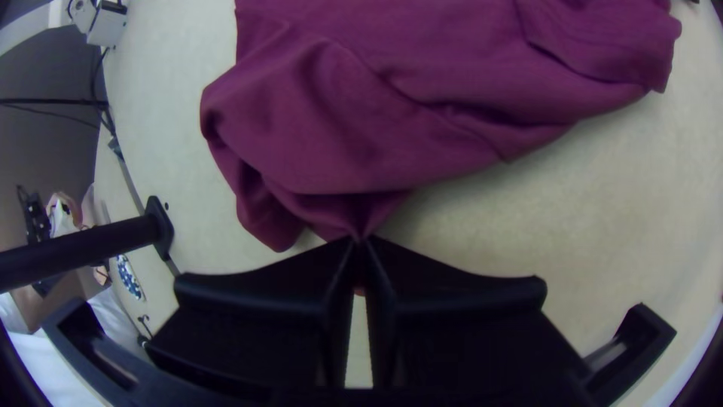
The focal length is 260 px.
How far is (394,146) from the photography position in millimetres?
89

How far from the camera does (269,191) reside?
0.348ft

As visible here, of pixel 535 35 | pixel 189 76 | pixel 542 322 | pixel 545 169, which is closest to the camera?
pixel 542 322

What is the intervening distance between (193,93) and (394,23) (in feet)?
0.486

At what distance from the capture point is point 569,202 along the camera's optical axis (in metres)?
0.094

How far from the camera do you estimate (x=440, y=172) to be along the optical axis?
0.283 ft

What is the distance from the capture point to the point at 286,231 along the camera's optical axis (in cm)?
11.6

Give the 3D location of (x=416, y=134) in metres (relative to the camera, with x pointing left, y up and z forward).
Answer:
(-0.019, 0.013, 0.088)

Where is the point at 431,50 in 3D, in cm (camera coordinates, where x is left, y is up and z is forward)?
(-2.8, 4.9, 9.2)

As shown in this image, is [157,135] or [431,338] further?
[157,135]

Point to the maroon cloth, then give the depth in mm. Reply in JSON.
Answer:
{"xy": [340, 121], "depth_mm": 89}

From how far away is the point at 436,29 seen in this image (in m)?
0.091

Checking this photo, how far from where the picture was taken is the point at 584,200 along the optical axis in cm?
9.1

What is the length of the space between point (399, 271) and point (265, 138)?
68 mm

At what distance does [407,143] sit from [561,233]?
0.091 m

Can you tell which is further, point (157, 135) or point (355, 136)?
point (157, 135)

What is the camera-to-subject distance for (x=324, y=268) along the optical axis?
6.1cm

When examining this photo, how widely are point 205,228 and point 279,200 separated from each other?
0.106 m
